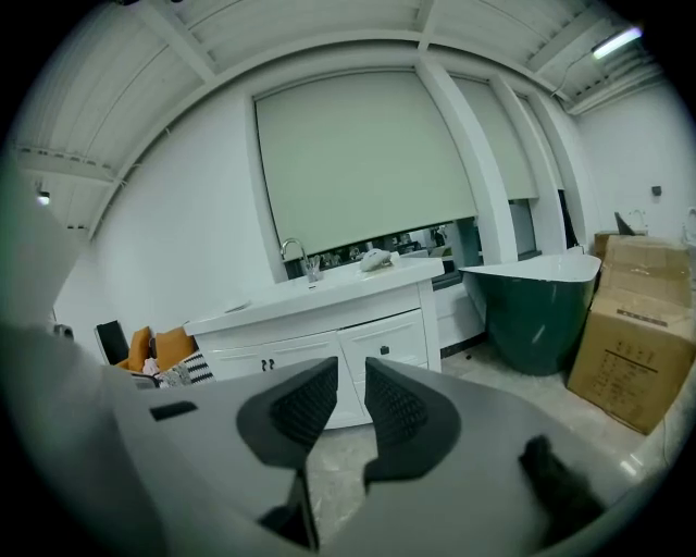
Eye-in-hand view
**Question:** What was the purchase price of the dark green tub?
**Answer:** The price of the tub cannot be determined from the photo.

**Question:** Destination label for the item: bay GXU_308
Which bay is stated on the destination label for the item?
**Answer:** Bay GXU_308

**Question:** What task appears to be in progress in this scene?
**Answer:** An open gripper appears to be approaching a white sink cabinet, although the exact task is not clear.

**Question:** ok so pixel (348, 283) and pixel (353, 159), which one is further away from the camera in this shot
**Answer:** pixel (353, 159)

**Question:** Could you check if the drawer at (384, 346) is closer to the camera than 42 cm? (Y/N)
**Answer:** N

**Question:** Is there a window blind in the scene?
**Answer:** Yes, there is.

